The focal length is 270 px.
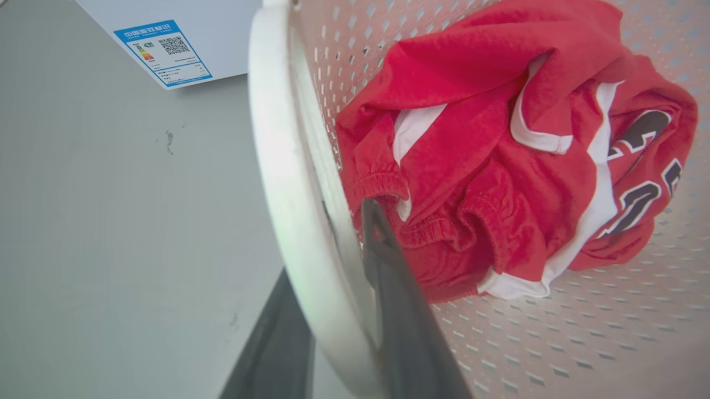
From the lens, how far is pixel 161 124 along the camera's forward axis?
458 millimetres

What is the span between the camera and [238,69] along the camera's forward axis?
16.66 inches

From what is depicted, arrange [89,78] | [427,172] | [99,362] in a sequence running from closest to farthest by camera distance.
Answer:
[427,172] < [99,362] < [89,78]

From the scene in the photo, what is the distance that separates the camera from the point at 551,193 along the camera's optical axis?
0.606ft

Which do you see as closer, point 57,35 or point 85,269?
point 85,269

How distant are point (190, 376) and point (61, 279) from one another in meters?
0.26

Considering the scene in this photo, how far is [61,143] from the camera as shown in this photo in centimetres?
44.8

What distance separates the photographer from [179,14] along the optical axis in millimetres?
311

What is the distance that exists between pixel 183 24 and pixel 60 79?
37.4 cm

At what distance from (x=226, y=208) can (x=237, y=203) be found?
0.70 inches

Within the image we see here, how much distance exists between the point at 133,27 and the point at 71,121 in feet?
0.94

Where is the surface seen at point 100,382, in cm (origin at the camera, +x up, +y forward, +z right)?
(-26.6, 35.1, -35.1)

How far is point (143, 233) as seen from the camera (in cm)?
41.1

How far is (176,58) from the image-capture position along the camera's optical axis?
374 millimetres

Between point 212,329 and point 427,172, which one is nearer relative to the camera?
point 427,172

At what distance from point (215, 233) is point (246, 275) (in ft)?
0.27

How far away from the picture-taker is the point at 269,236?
1.361ft

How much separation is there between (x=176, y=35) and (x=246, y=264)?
321 millimetres

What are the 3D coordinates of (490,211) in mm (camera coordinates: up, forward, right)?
(-14, 181, 91)

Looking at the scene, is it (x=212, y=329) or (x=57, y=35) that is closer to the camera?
(x=212, y=329)

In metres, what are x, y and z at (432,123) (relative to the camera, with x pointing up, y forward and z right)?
(0.047, 0.188, 0.054)

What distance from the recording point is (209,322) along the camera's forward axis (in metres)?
0.37

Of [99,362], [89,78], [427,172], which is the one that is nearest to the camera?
[427,172]
